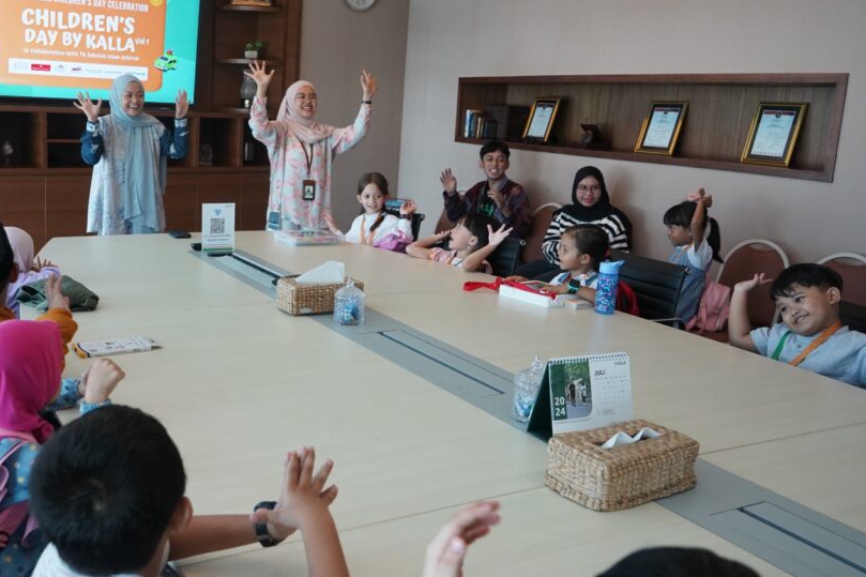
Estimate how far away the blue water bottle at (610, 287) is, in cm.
290.0
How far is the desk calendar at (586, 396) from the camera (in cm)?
163.7
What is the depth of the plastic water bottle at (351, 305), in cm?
254.9
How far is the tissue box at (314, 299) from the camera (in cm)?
265.6
